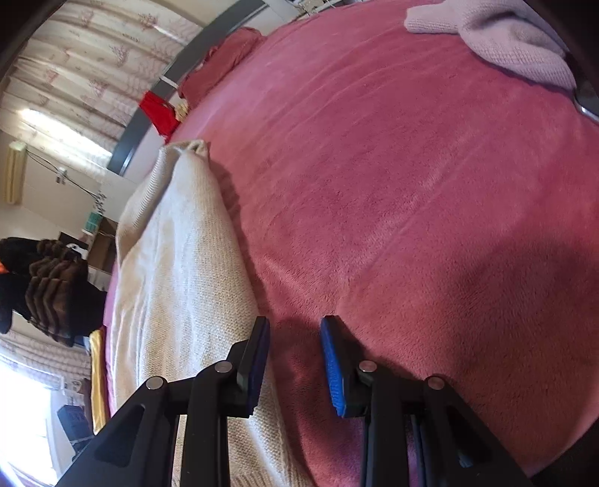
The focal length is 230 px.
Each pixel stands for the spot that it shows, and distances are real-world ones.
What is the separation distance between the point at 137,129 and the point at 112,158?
380 millimetres

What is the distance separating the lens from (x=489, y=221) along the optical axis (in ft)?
0.272

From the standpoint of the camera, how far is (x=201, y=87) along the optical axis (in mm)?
1168

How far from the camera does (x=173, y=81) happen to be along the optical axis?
1208mm

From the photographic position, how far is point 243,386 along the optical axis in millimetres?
74

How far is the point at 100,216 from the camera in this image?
1779 mm

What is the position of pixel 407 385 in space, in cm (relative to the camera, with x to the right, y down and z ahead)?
(4.2, 4.7, 7.0)

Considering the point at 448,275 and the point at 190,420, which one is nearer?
the point at 190,420

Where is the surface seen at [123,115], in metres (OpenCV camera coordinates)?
(-1.433, -1.217, 1.246)

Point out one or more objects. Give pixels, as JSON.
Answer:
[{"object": "pink plush bed", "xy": [430, 187]}, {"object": "pale lilac knit", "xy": [505, 41]}]

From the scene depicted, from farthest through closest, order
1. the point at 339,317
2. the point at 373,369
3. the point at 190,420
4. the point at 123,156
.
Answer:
the point at 123,156 → the point at 339,317 → the point at 373,369 → the point at 190,420

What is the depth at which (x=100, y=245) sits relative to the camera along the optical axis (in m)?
1.752

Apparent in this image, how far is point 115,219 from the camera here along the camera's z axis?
185.6 centimetres

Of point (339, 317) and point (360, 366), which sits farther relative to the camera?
point (339, 317)

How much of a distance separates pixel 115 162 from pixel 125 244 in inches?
71.75

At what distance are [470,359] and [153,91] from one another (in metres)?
2.148

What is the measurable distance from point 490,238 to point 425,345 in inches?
2.37

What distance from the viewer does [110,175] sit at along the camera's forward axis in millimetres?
1548
